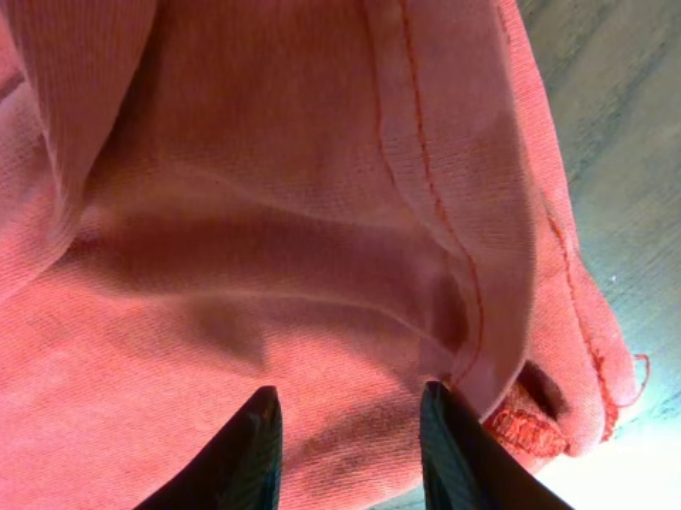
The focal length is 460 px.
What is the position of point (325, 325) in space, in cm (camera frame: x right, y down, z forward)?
(-0.3, 1.5, 10.2)

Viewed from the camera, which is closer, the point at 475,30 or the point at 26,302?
the point at 475,30

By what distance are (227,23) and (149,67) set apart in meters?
0.016

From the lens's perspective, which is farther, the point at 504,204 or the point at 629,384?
the point at 629,384

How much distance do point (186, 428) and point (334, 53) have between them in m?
0.092

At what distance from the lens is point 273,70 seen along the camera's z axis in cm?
8.5

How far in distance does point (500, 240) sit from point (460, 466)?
0.041 metres

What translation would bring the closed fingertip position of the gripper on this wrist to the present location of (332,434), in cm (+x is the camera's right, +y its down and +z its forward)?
(-0.3, 0.9, 1.8)

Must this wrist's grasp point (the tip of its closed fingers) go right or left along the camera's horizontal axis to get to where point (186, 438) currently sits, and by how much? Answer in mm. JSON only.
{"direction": "left", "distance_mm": 39}

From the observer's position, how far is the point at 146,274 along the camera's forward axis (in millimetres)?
96

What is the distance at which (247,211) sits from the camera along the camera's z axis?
0.094m

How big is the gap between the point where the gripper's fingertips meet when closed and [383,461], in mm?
25

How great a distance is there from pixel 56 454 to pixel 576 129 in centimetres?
14.3

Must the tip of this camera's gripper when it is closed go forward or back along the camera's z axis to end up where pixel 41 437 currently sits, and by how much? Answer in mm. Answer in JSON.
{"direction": "forward", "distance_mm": 19}

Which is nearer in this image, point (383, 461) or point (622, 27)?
point (622, 27)

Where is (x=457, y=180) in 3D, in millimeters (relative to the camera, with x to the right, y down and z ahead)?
(22, -14, 85)

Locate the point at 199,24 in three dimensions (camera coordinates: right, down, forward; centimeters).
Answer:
(-2.5, -4.1, 8.1)

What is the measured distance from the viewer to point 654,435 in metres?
0.114

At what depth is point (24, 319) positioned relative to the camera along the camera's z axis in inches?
3.96

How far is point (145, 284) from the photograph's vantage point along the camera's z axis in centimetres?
9.6

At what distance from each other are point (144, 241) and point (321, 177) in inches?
1.54

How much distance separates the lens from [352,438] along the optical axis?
0.369ft

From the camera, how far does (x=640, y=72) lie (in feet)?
0.277

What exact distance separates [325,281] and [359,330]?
0.047 ft

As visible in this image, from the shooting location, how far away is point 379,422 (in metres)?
0.110
